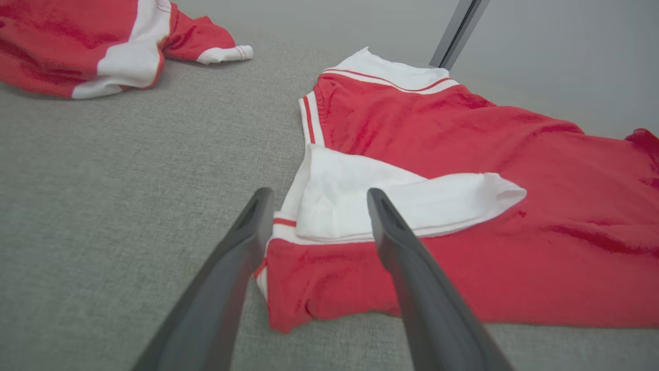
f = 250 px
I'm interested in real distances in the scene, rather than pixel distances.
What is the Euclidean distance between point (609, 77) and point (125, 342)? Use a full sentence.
The straight-line distance between point (609, 77) and point (125, 342) is 42.5 inches.
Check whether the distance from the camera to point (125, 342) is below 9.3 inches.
yes
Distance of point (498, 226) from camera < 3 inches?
no
